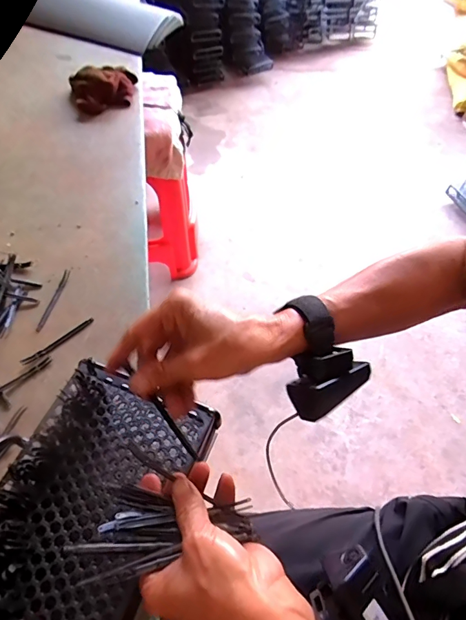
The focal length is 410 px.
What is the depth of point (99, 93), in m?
0.758
